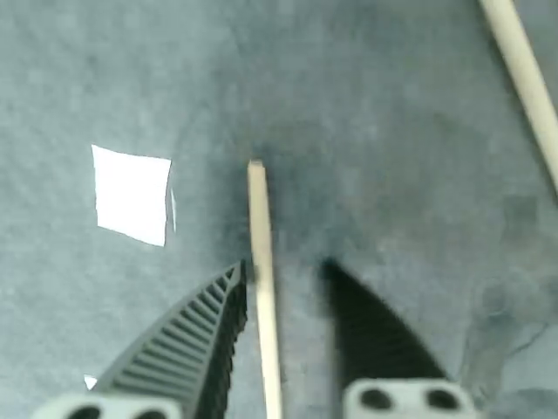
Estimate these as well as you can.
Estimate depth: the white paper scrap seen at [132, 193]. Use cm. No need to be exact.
10 cm from the camera.
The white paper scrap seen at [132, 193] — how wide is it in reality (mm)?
20 mm, roughly.
